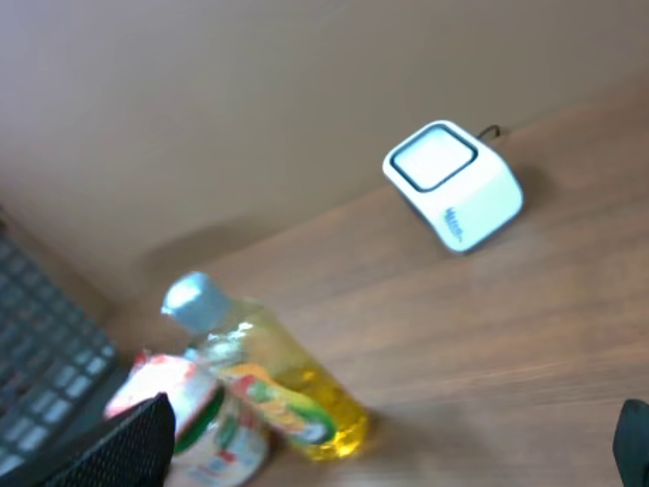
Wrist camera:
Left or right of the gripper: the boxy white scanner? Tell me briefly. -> That's right.
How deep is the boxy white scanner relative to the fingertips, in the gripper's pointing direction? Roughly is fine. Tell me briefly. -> 353 millimeters along the approach axis.
